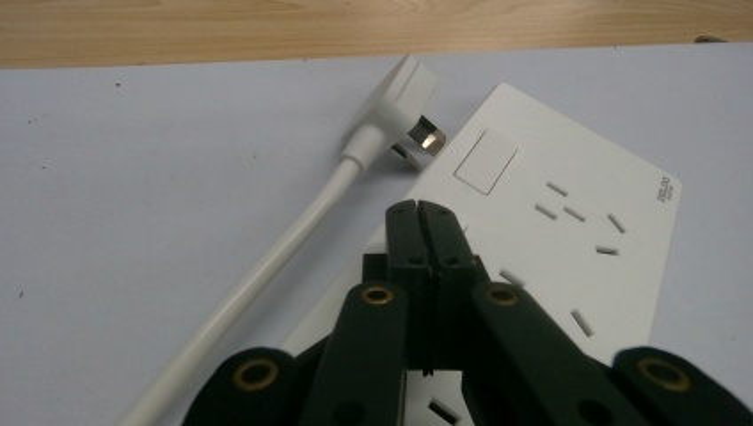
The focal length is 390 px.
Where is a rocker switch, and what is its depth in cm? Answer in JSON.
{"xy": [485, 160], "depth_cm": 14.0}
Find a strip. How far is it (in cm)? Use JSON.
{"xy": [569, 231], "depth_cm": 13.0}
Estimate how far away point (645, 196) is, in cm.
14.5
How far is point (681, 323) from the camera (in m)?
0.15
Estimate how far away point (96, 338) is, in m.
0.11
